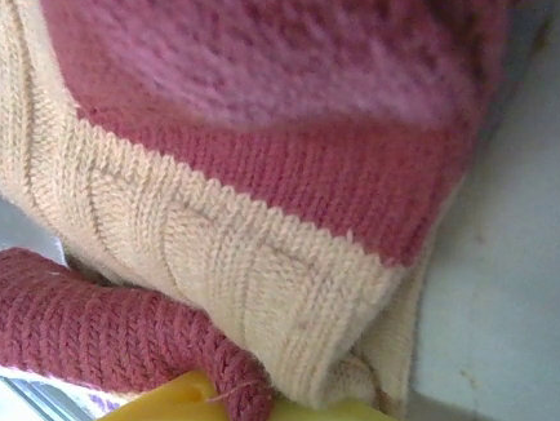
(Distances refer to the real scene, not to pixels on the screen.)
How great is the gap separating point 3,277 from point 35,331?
0.015 m

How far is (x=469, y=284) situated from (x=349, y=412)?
0.026 meters

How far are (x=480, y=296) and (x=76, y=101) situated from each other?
0.058 metres

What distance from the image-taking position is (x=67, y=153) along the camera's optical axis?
6.8cm

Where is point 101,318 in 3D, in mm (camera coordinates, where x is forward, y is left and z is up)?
(84, 30, -18)

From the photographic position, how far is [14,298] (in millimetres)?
89

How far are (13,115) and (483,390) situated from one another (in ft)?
0.252

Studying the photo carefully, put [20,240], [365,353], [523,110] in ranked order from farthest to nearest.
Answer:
[20,240], [365,353], [523,110]

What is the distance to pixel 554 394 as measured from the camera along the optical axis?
6.7 centimetres

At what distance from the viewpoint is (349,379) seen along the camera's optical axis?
0.075m

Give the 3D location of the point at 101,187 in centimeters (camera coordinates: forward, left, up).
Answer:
(6.9, 2.5, 0.3)

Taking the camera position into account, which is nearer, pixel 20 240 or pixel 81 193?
pixel 81 193

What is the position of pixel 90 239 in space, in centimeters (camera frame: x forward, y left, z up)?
(7.5, 2.9, -0.4)

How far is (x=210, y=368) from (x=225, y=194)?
1.18 inches

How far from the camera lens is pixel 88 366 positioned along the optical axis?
8.3cm

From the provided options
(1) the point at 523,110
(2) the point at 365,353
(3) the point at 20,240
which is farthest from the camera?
(3) the point at 20,240

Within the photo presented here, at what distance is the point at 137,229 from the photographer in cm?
7.0

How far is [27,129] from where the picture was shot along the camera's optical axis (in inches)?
2.69

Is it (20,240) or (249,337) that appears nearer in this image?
(249,337)

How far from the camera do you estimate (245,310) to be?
6.7 cm

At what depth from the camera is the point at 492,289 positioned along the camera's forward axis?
0.064m

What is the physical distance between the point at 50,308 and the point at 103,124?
4.0 centimetres
